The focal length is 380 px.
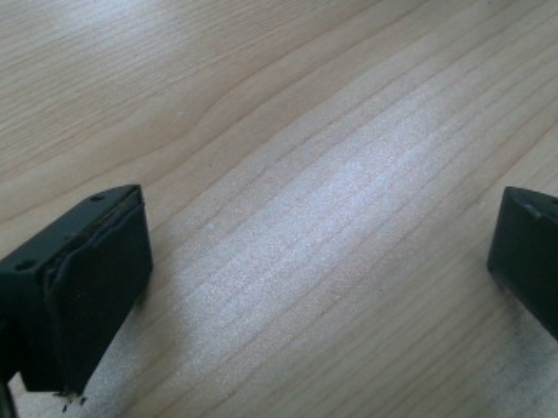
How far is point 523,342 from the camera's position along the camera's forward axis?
9.0 cm

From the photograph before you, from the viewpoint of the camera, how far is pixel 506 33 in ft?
0.431

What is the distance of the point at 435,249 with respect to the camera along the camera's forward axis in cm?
10.0

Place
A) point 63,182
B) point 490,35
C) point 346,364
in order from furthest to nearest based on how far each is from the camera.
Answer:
point 490,35 > point 63,182 > point 346,364

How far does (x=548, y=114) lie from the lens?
11.7 centimetres

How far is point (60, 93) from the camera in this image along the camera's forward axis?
123mm

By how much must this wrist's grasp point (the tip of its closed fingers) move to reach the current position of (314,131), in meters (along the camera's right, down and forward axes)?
(-0.004, -0.026, 0.005)

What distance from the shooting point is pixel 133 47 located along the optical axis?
0.131m

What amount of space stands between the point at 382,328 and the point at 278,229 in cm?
3.7

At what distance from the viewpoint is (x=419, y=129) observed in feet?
0.379

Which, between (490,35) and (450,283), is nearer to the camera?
(450,283)

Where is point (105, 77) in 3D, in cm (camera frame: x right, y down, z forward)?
(-5.6, -4.3, 12.6)

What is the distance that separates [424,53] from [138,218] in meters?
0.108

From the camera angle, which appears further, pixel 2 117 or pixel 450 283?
pixel 2 117

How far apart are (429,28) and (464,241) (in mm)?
81

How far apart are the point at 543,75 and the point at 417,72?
4.3 cm

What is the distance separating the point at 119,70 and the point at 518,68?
135 mm

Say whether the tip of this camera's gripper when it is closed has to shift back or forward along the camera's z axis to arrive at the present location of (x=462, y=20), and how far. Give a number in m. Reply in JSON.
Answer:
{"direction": "forward", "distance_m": 0.023}

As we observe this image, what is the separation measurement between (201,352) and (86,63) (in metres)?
0.101

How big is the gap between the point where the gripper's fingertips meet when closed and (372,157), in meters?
0.022

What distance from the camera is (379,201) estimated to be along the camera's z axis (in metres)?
0.106

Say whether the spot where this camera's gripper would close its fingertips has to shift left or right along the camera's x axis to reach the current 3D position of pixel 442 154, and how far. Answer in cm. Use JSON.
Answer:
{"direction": "right", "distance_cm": 3.4}

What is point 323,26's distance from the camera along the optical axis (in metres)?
0.134

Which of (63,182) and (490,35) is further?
(490,35)

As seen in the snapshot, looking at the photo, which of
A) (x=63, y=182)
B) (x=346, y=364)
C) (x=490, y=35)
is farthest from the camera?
(x=490, y=35)

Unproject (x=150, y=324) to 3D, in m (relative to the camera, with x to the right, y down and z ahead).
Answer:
(-0.031, 0.028, 0.094)

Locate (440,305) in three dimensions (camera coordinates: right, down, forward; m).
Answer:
(0.041, 0.025, 0.094)
